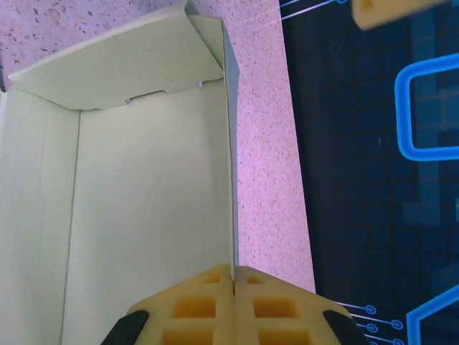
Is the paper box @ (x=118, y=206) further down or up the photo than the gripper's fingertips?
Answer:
up
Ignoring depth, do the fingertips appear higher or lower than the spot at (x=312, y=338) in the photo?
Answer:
higher
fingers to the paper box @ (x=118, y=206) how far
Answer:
8.6 cm
